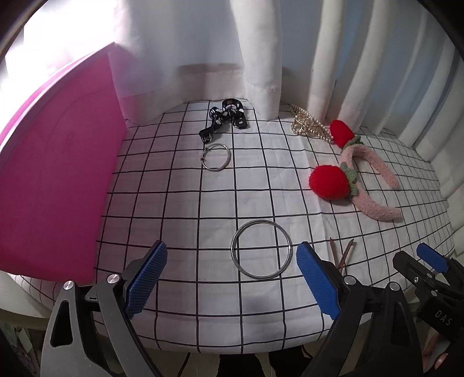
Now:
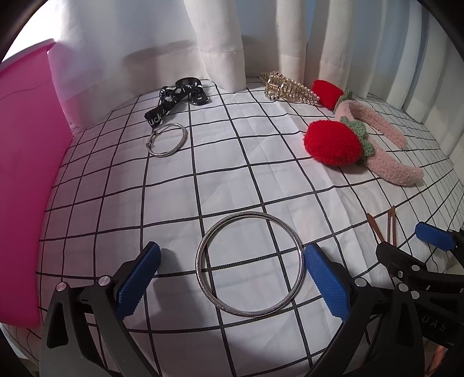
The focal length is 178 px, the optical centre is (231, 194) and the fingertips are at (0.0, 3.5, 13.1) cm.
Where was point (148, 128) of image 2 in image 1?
[200, 142]
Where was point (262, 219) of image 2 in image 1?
[271, 226]
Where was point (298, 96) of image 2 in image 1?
[317, 132]
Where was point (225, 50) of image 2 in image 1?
[267, 87]
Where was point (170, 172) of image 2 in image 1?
[219, 184]
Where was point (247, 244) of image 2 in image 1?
[261, 238]
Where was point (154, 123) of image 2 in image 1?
[206, 140]
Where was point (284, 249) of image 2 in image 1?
[281, 245]
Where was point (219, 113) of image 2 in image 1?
[255, 141]
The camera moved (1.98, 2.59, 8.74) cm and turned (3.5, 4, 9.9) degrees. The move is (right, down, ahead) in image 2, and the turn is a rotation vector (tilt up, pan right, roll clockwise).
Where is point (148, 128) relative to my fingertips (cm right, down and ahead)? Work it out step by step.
Match in image 1: (200, 142)
Lens distortion: too large to triangulate
Depth ~ 19.1 cm
Right of the camera ~ -10.3 cm
Down from the camera ~ -8.1 cm
From the fingertips = (right, down, depth) - fingertips = (-10.3, -8.1, 19.1) - (0.0, 3.5, 13.1) = (-10.3, -11.6, 6.0) cm
If I closed now, would that point be between the fingertips? no
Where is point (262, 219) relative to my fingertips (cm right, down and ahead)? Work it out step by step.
Match in image 1: (271, 226)
Lens distortion: small
Without the rotation = (271, 226) rotated by (-3.5, -4, -9.9) degrees = (264, 230)
Disparity in y = 230 - 219 = 11 px
Pixels from centre = 230 - 194 = 36 px
Depth = (focal length * move down - pixels from centre * move ahead) / disparity = (178 * 2.59 - 36 * 8.74) / 11 = (461.02 - 314.64) / 11 = 146.38 / 11 = 13.3 cm
Right of the camera = (x - centre x) * depth / focal length = (262 - 231) * 13.3 / 178 = 2.3 cm
Down from the camera = (y - centre y) * depth / focal length = (219 - 194) * 13.3 / 178 = 1.9 cm
From the fingertips = (right, down, depth) - fingertips = (2.3, 1.9, 13.3) - (0.0, 3.5, 13.1) = (2.3, -1.6, 0.2) cm
If I closed now, would that point be between the fingertips? maybe
